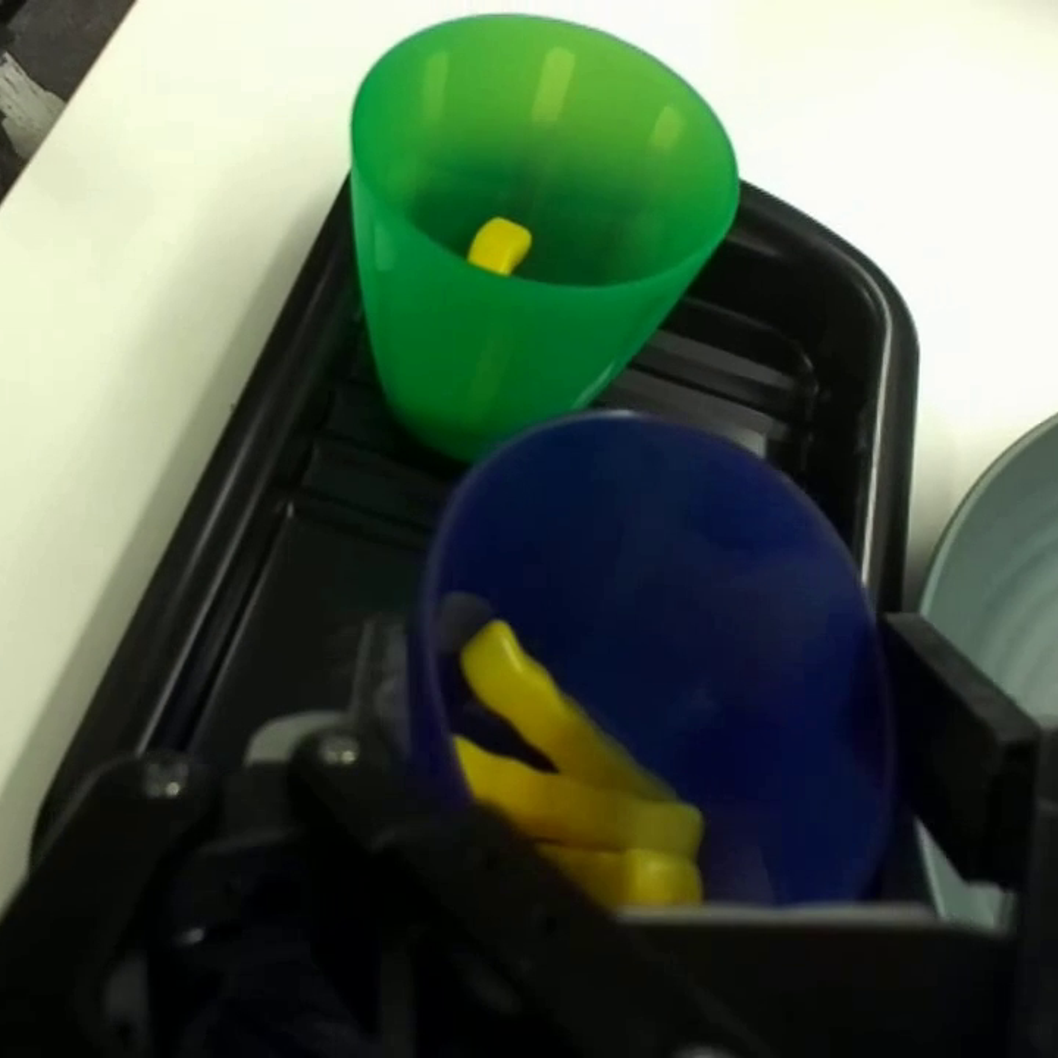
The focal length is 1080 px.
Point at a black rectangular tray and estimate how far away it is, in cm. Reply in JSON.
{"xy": [778, 362], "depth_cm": 29.8}
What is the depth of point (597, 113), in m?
0.24
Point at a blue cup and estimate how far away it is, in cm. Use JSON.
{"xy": [635, 541], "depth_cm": 18.3}
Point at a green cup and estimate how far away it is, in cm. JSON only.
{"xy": [523, 122], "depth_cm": 24.5}
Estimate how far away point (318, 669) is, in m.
0.24
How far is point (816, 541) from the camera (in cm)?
16.4
